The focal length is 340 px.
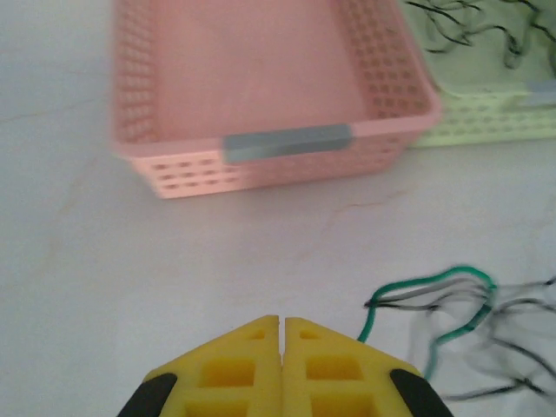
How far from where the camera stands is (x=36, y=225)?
26.1 cm

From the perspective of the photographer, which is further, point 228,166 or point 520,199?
point 520,199

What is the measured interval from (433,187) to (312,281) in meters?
0.134

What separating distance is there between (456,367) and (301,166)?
17.7cm

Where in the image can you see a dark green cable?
(432,281)

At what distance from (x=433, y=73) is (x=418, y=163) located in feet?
0.291

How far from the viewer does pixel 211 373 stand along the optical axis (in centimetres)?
6.9

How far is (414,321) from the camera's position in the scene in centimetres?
24.4

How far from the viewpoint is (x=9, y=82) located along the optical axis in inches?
12.44

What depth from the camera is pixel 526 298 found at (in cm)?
25.4

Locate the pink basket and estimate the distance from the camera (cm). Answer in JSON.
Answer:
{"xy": [287, 143], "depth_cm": 20.3}

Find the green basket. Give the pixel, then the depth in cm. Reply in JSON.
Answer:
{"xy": [486, 113], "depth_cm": 25.5}

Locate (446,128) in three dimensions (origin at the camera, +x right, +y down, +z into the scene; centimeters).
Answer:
(13.4, -6.4, 27.2)

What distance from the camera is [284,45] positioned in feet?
1.136

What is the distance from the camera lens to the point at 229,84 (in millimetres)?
322

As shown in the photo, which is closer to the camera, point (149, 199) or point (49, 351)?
point (49, 351)

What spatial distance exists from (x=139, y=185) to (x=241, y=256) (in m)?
0.104

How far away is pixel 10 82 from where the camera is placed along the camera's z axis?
0.316 meters

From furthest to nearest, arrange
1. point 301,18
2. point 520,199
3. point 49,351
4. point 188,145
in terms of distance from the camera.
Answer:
point 301,18
point 520,199
point 49,351
point 188,145

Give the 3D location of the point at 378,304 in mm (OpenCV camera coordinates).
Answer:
(73, 70, 248)
